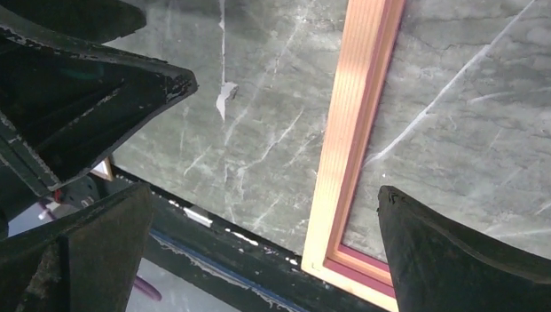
What depth does the camera see pixel (444, 42) at?
Answer:
17.1 cm.
camera to pixel (287, 45) distance pls
Answer:
20.9 cm.
What depth would a depth sensor at the camera report for pixel (405, 189)?
Answer:
22.6 cm.
